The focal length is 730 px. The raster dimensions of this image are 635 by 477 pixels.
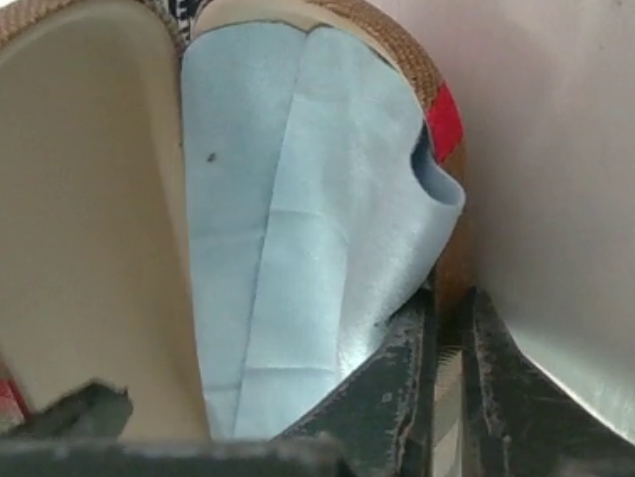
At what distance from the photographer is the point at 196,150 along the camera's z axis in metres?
0.145

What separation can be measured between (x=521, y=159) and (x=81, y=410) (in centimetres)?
8.4

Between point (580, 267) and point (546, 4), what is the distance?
4.4 centimetres

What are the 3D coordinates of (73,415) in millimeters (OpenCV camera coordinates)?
(-38, 28, 127)

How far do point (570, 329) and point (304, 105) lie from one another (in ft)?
0.210

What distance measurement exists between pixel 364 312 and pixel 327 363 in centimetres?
2.2

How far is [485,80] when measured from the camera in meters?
0.122

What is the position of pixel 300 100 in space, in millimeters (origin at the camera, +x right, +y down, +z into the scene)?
(-3, -26, 137)

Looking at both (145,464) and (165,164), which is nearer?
(145,464)

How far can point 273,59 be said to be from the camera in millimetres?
134

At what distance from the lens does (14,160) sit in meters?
0.120

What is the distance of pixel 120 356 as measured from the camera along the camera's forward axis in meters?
0.145

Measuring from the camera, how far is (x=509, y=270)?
5.29 inches

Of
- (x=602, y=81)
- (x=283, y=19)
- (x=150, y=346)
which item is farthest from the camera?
(x=150, y=346)

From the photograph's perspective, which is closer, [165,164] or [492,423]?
[492,423]

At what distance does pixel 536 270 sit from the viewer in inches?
5.03

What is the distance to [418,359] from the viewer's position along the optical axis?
103 millimetres

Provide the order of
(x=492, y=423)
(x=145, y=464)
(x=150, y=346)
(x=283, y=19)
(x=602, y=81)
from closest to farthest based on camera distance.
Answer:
(x=145, y=464) → (x=492, y=423) → (x=602, y=81) → (x=283, y=19) → (x=150, y=346)

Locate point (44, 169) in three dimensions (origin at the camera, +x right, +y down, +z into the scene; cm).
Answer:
(-4.2, -1.1, 12.4)

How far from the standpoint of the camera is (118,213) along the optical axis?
0.138 meters

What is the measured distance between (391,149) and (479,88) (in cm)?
1.9

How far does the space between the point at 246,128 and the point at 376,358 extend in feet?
0.192

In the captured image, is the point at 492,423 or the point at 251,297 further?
the point at 251,297
